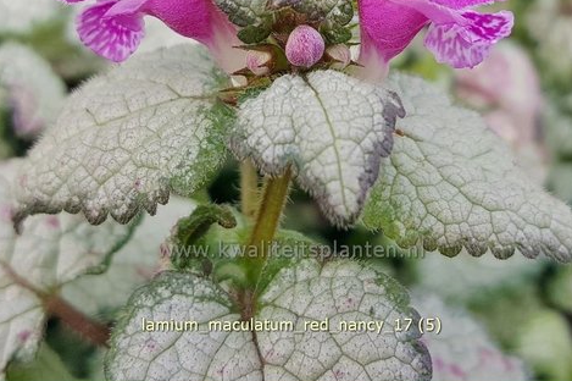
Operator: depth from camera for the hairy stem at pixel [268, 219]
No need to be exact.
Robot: About 12 cm
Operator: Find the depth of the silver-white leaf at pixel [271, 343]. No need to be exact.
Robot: About 12 cm
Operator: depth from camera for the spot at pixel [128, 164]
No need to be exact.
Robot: About 11 cm
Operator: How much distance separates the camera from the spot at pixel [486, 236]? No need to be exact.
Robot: About 11 cm
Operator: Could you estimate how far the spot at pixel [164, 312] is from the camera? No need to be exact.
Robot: About 12 cm
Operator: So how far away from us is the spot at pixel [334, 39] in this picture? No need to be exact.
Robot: About 11 cm
